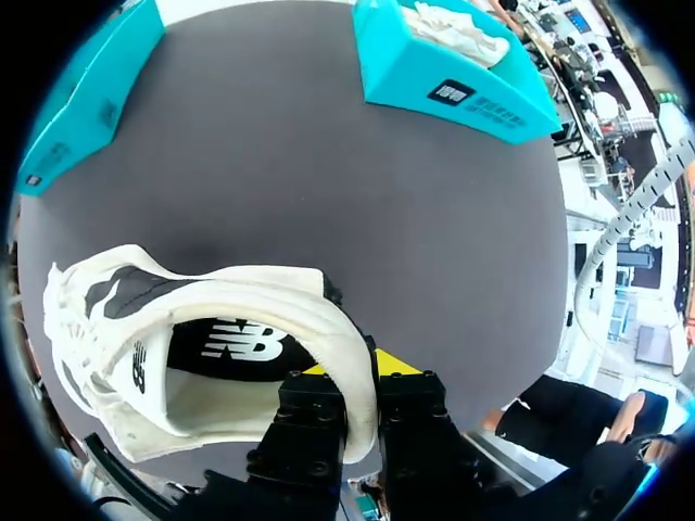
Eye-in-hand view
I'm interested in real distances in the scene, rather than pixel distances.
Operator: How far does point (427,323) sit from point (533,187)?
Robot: ~42.6 cm
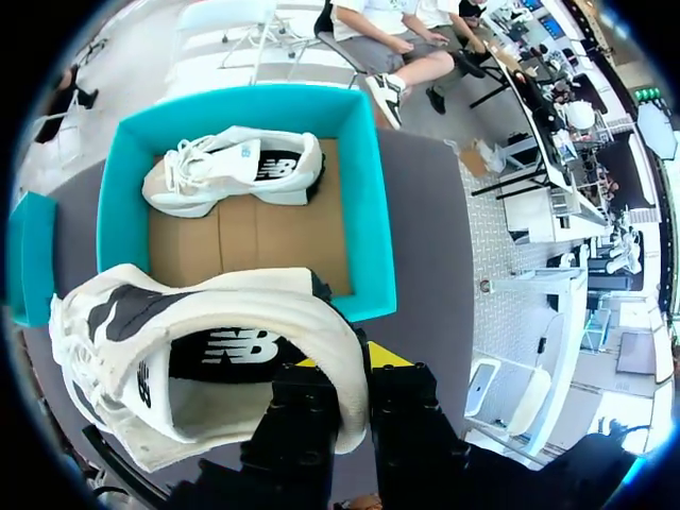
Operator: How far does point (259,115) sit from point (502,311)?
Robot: ~215.7 cm
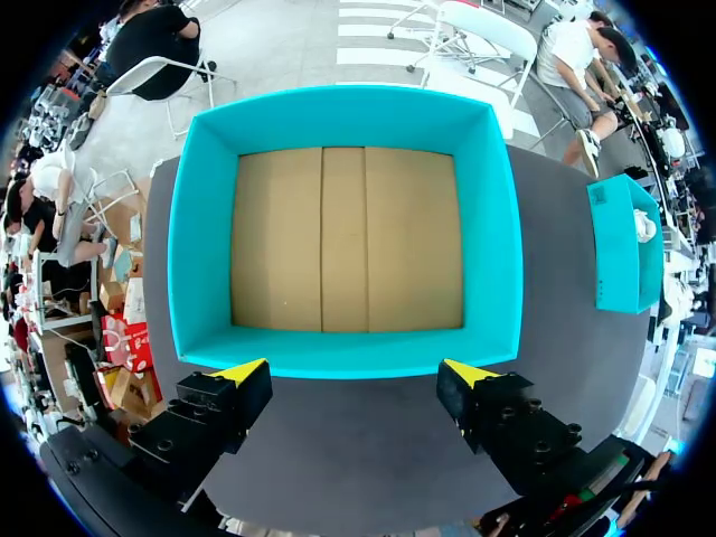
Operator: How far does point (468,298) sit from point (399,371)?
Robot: ~18.1 cm
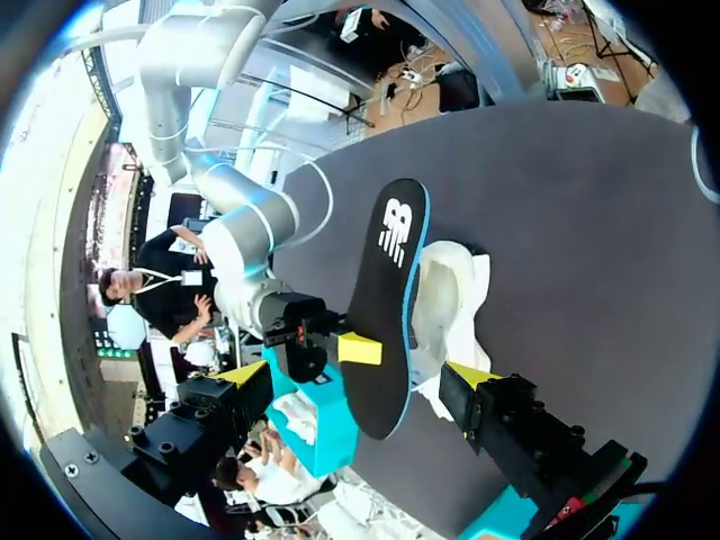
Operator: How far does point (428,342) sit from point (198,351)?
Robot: ~457.6 cm
